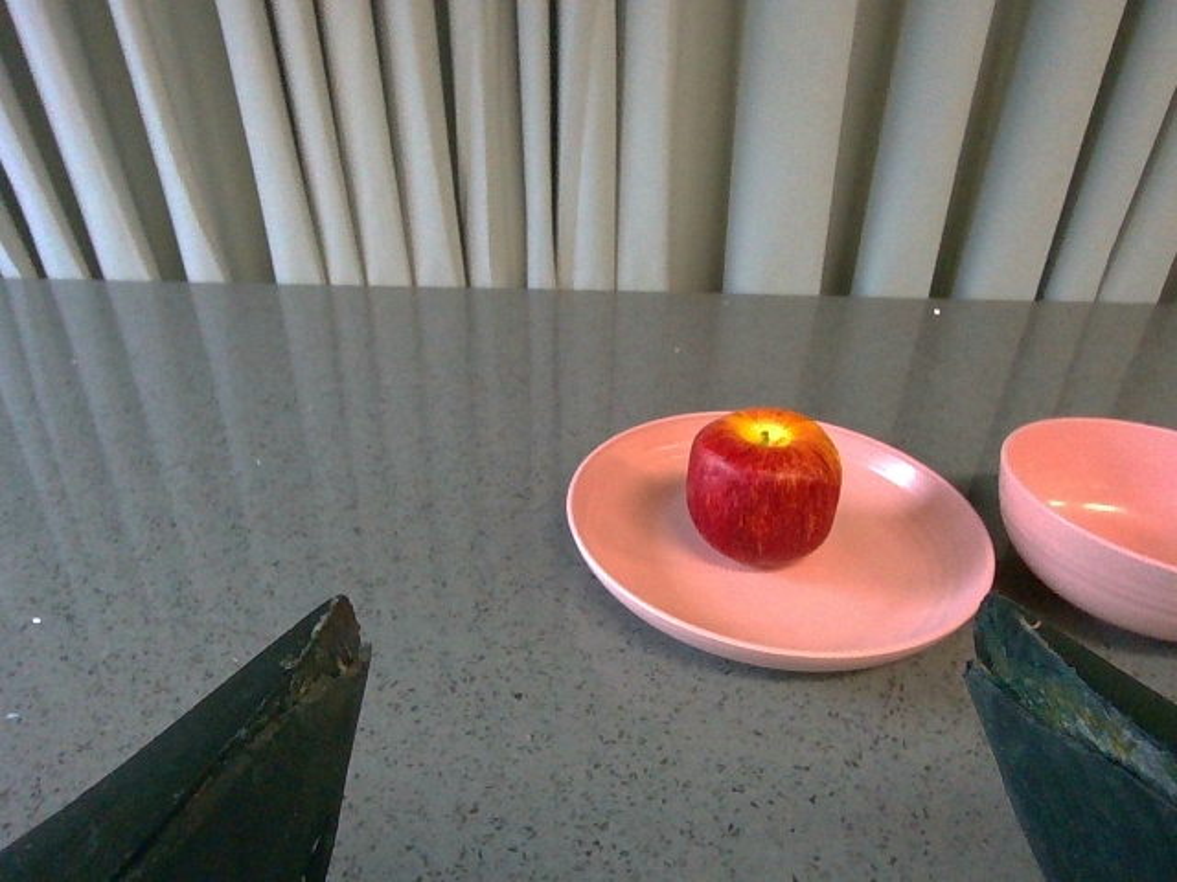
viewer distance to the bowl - 0.374 m
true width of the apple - 0.066 m
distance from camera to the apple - 0.305 m
